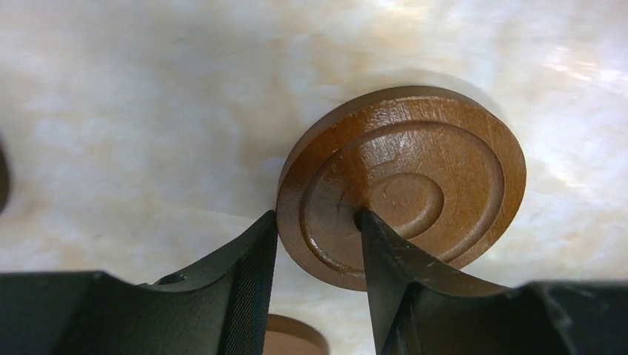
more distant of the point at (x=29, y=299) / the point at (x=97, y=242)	the point at (x=97, y=242)
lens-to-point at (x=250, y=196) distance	14.4 cm
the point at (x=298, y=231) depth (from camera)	14.2 cm
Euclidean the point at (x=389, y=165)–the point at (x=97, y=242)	14.3 cm
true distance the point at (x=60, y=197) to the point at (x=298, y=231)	10.5 cm
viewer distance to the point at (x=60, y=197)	13.8 cm
